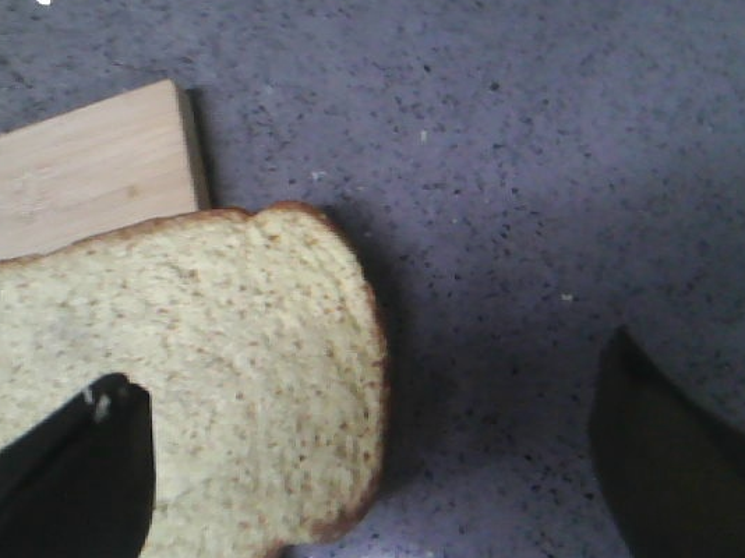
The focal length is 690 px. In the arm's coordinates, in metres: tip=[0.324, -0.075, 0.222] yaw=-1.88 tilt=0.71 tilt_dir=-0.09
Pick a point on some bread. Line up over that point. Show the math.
Bread: pixel (176, 356)
Going straight down, the gripper lands at: (438, 442)
Offset right in the image ≈ -0.078 m
Offset up in the image ≈ 0.027 m
Image right, in the arm's axes = (cos(yaw), sin(yaw)) = (cos(-1.88), sin(-1.88)) = (-0.304, -0.953)
Image up, in the arm's axes = (-sin(yaw), cos(yaw)) = (0.953, -0.304)
Move = offset right * image right + offset up * image up = -0.078 * (-0.304, -0.953) + 0.027 * (0.953, -0.304) = (0.049, 0.066) m
Target = tip + move = (0.324, -0.075) + (0.049, 0.066) = (0.373, -0.009) m
Distance to move = sqrt(0.049^2 + 0.066^2) = 0.082 m
Lined up before the move (within 0.02 m)? 0.082 >= 0.02, so no
